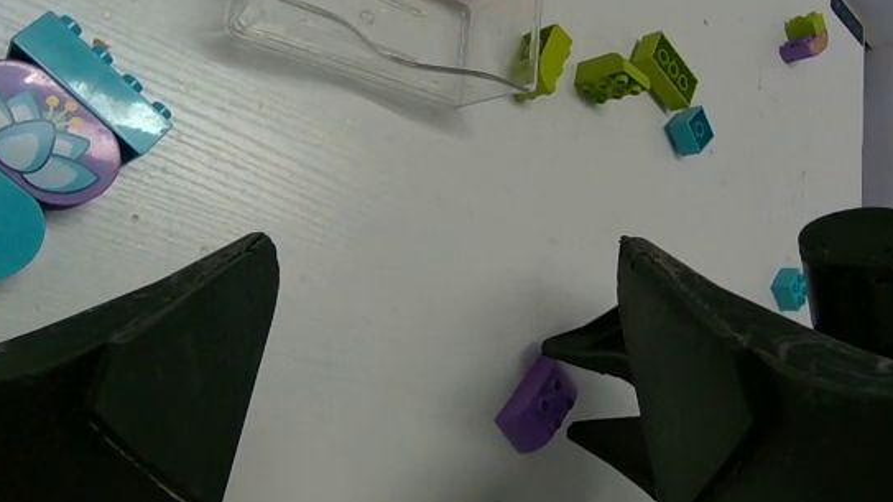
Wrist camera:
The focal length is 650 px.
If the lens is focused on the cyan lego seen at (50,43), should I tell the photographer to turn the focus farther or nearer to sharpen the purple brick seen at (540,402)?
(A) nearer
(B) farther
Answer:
B
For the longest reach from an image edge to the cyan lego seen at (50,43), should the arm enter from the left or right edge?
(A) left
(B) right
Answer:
B
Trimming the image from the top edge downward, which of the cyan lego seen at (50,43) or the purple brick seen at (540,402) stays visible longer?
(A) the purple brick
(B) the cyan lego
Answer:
A
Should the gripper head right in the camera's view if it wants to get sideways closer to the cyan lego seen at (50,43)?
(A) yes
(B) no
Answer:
B
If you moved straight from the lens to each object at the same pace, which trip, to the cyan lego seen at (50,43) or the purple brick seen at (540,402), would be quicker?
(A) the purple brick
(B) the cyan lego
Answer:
B
